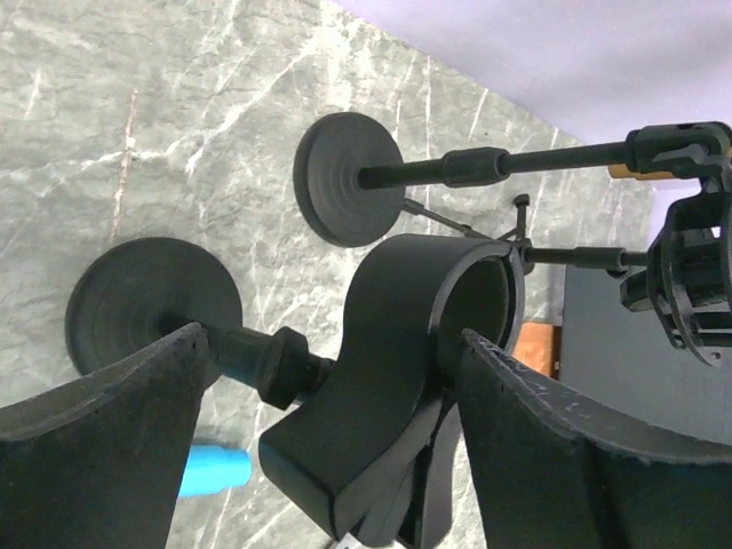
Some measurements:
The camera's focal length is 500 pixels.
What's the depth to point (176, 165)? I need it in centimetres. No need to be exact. 32 cm
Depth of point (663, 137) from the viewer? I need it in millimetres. 226 mm
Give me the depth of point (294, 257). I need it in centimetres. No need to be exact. 38 cm
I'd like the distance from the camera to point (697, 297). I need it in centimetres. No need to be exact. 22 cm
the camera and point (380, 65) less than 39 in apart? yes
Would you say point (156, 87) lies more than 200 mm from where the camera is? yes
